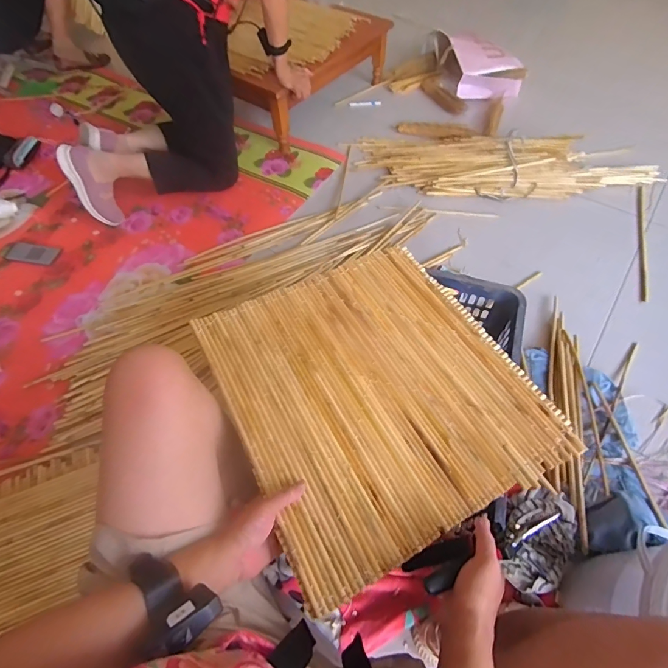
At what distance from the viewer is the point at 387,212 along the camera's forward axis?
4.329ft

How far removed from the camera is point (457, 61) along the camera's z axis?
1.687 m

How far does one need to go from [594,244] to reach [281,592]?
129.0 cm

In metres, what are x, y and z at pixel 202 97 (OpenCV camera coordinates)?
(-0.394, -0.706, 1.163)

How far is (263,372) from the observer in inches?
24.39

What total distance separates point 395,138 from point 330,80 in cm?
35.7

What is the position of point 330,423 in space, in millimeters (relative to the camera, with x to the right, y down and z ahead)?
(-5, 132, 572)

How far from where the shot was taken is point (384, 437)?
0.567m

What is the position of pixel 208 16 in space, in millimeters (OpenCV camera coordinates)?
(-322, -817, 1002)

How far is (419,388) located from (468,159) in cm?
108.9

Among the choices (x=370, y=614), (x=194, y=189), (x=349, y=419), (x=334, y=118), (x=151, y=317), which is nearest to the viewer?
(x=349, y=419)

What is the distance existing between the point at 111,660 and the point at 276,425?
0.968ft

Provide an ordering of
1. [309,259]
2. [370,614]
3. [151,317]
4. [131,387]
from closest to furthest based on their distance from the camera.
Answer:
[131,387], [370,614], [151,317], [309,259]

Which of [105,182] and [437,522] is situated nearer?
[437,522]

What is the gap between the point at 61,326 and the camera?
1.083 metres

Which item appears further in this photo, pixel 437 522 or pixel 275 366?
pixel 275 366

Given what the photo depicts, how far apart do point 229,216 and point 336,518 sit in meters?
1.089

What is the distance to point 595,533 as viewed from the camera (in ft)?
2.462

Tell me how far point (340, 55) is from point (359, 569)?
1.652m

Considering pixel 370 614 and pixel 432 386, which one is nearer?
pixel 432 386

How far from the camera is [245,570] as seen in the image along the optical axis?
0.445 metres

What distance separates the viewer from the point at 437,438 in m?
0.566

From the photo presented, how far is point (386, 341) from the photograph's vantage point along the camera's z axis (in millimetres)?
661
